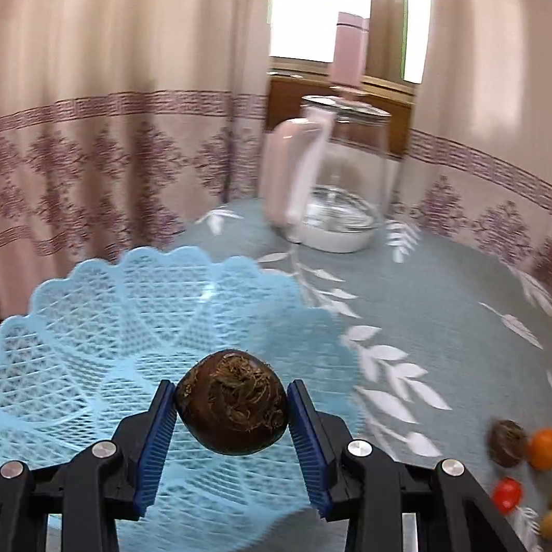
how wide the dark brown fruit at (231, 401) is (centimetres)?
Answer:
4 centimetres
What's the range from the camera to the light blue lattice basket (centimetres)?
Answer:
20 centimetres
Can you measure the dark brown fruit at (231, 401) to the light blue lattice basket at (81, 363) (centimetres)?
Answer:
14 centimetres
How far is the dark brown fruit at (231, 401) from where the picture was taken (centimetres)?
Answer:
11 centimetres
